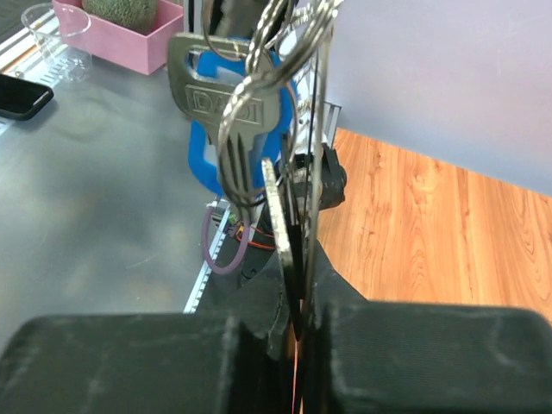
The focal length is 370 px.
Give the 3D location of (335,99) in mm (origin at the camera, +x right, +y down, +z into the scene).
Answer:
(118, -209, 712)

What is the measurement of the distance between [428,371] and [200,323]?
0.02 metres

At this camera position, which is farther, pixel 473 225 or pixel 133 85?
pixel 133 85

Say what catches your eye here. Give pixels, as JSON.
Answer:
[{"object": "flat key blade", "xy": [276, 212]}, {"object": "blue-headed key", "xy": [203, 159]}, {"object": "stamped silver key", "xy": [214, 97]}]

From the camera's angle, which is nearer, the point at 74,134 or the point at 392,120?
the point at 74,134

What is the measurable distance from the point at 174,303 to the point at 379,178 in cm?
39.0

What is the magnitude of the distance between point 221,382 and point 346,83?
70.7 centimetres

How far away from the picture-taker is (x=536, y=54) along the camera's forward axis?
55.6cm

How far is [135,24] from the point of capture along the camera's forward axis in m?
0.65

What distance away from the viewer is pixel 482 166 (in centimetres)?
72.9

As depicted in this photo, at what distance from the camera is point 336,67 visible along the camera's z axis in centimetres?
66.4

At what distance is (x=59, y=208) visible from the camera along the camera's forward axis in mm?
497

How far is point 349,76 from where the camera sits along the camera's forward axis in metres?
0.67

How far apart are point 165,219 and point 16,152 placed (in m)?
0.23

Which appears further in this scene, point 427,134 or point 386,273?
point 427,134

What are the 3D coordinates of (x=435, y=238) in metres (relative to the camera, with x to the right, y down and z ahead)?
(0.256, 0.051, 0.578)

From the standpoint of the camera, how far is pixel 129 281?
0.46 m

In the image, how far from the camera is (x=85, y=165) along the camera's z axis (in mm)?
544
